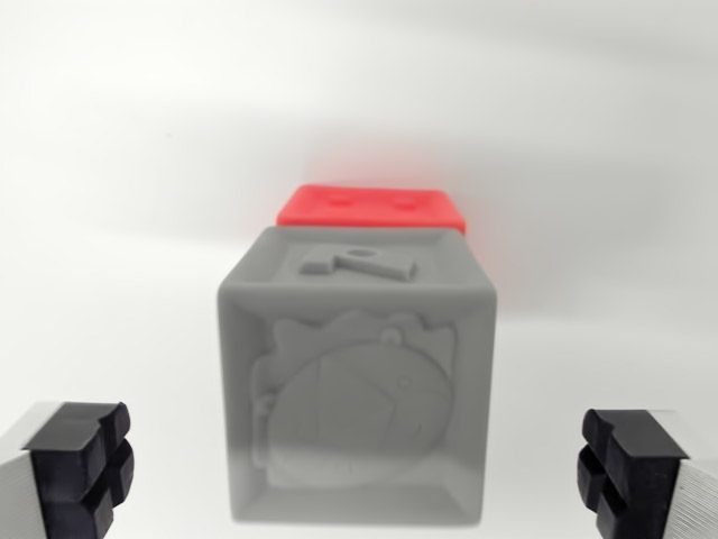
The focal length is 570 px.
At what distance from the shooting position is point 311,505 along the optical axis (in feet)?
0.40

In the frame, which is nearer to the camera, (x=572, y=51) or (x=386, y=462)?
(x=386, y=462)

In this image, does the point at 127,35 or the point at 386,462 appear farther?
the point at 127,35

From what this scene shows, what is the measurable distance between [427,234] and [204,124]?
0.10 m

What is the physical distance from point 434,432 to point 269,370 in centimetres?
3.7

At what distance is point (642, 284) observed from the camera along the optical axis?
0.714 feet

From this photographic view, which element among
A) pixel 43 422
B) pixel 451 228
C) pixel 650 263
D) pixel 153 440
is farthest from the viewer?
pixel 153 440

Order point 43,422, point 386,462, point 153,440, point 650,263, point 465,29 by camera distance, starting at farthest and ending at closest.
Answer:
point 153,440 > point 650,263 > point 465,29 > point 386,462 > point 43,422

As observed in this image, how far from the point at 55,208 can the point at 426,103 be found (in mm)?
142

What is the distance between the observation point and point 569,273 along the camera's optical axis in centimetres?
21.7

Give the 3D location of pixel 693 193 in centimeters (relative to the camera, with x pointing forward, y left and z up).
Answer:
(20.8, -11.8, 2.8)

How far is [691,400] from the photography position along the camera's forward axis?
0.757 feet

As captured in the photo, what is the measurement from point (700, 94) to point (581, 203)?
0.05 meters

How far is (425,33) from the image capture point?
0.19 metres

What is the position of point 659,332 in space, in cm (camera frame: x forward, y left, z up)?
(22.3, -11.4, -2.4)

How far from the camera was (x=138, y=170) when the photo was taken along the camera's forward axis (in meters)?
0.21

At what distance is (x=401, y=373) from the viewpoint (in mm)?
115

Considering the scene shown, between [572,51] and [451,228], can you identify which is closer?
[451,228]

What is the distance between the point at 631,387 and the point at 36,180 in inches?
9.54

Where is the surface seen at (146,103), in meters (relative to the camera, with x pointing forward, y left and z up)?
(0.202, 0.078, 0.059)

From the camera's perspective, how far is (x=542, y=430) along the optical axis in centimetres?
23.6

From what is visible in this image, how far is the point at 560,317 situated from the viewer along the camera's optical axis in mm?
222

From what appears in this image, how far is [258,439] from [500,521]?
171mm
